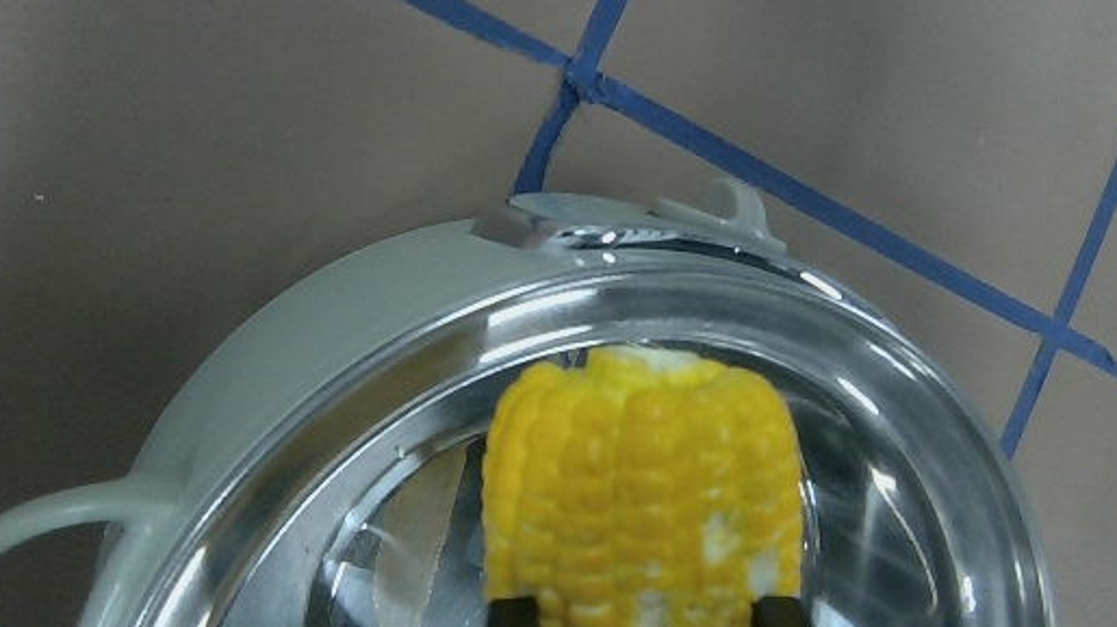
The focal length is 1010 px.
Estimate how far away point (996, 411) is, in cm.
42.6
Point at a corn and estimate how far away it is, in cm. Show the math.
Location: (640, 469)
Edge pixels: (489, 581), (799, 581)
Span in pixels = 799 - 489 = 310 px
Real span ≈ 5.3 cm
Distance from the camera = focal length * real span / span in pixels = 1010 * 5.3 / 310 = 17.3 cm
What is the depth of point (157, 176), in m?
0.304
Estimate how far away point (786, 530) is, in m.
0.171
